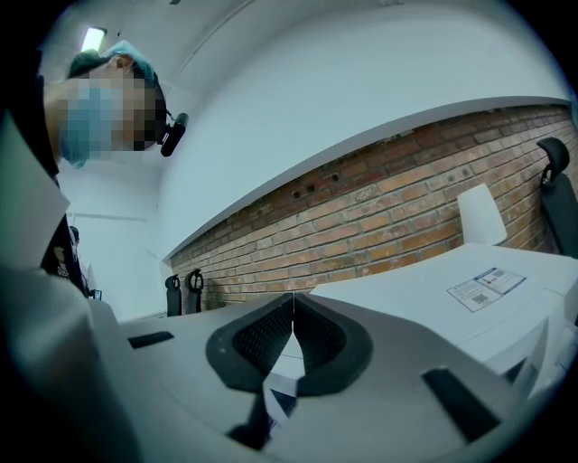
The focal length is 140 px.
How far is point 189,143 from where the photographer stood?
113.4 centimetres

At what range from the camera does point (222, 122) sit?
0.804 metres

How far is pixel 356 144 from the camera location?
43.3 cm

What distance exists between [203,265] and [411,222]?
1479 mm

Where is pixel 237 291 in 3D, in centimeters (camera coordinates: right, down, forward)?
(-37.6, 44.7, 85.6)

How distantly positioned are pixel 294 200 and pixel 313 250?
253 mm

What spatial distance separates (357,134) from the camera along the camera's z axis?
381mm

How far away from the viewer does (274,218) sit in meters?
0.712

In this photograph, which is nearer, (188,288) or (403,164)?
(403,164)

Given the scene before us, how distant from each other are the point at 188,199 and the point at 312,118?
113.2cm

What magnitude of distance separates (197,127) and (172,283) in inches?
68.91

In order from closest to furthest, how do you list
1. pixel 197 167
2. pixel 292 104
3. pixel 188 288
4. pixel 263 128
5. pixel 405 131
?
pixel 405 131, pixel 292 104, pixel 263 128, pixel 188 288, pixel 197 167

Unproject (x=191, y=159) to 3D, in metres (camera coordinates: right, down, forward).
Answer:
(-0.955, -0.641, 1.046)

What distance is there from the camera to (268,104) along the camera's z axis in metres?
0.584

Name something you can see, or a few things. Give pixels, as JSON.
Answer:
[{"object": "label", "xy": [487, 287]}]

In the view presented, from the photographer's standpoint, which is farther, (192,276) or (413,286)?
(192,276)

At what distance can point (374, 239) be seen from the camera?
475mm

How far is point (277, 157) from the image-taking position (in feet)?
1.761
